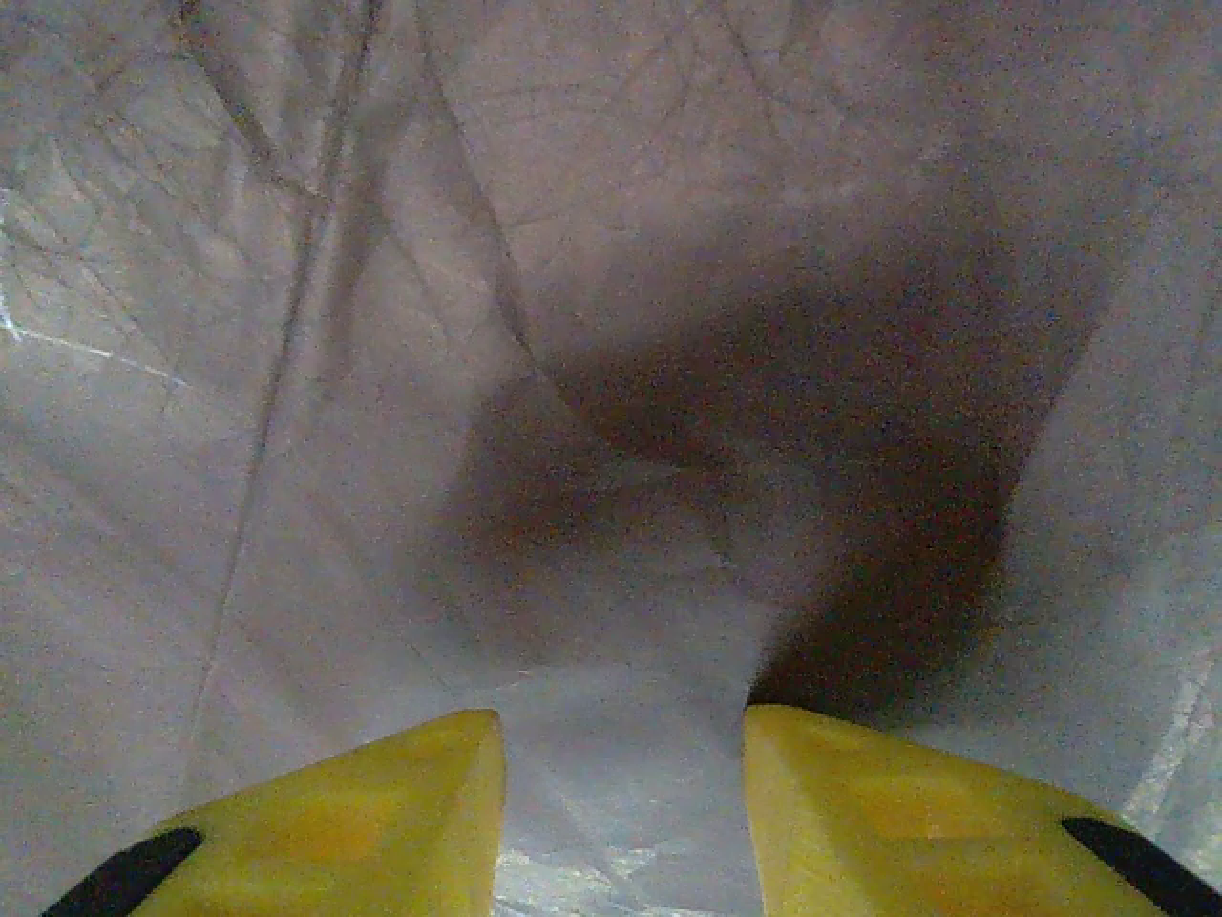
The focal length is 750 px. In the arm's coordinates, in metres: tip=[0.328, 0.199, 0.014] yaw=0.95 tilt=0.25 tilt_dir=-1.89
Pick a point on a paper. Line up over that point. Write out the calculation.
Paper: pixel (631, 287)
Going straight down, the gripper lands at: (629, 730)
Offset right in the picture ≈ 0.002 m
Offset up in the picture ≈ 0.058 m
Picture right, in the arm's axes = (cos(yaw), sin(yaw)) = (cos(0.95), sin(0.95)) = (0.582, 0.813)
Picture up, in the arm's axes = (-sin(yaw), cos(yaw)) = (-0.813, 0.582)
Move = offset right × picture right + offset up × picture up = 0.002 × (0.582, 0.813) + 0.058 × (-0.813, 0.582) = (-0.046, 0.035) m
New position = tip + move = (0.328, 0.199) + (-0.046, 0.035) = (0.282, 0.234) m
Length of the move = √((-0.046)² + 0.035²) = 0.058 m
Lined up before moving (within 0.02 m)? 0.058 ≥ 0.02, so no
